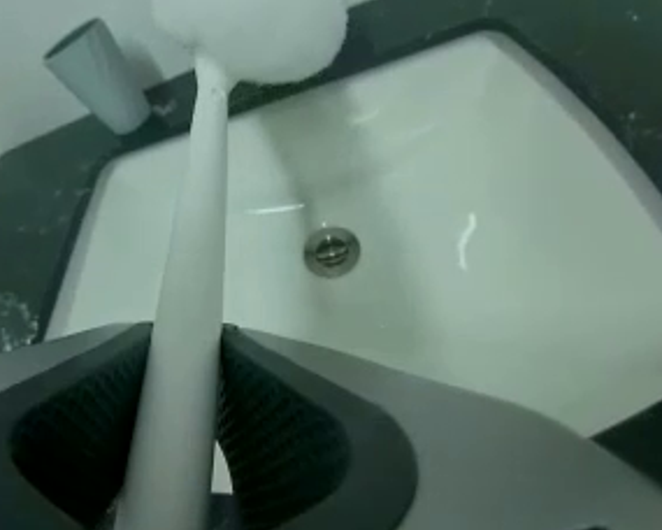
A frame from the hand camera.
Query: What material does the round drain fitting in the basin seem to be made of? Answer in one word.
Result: Metal
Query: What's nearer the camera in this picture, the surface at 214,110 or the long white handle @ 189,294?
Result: The long white handle @ 189,294.
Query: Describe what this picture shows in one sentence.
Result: A gripper with dark ribbed fingers holds a white brush-like tool by its handle above a white sink set in a dark countertop, with a tilted-looking cup standing nearby.
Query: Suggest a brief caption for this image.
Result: Gripper holding a brush over a sink
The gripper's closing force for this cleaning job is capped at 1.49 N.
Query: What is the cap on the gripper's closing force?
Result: 1.49 N
